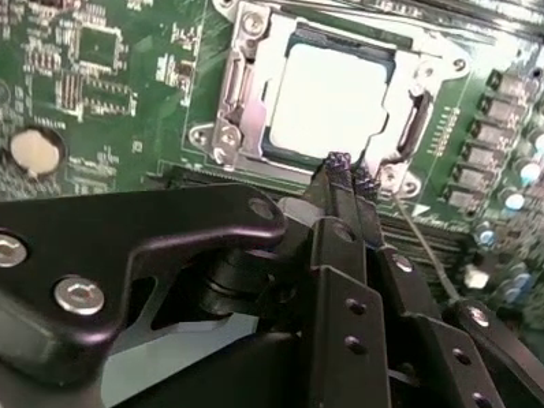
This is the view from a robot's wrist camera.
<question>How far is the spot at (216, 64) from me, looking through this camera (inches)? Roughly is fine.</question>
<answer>I'd say 9 in.</answer>
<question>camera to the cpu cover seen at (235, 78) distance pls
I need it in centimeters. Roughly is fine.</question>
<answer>It's roughly 21 cm from the lens.</answer>
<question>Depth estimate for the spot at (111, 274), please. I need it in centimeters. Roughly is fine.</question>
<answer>8 cm, roughly.</answer>
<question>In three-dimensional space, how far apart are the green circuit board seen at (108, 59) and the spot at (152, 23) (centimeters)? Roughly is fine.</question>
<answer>It's about 2 cm.</answer>
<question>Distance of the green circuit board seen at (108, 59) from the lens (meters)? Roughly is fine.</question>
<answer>Roughly 0.22 m from the viewpoint.</answer>
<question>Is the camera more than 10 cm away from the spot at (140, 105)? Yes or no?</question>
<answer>yes</answer>
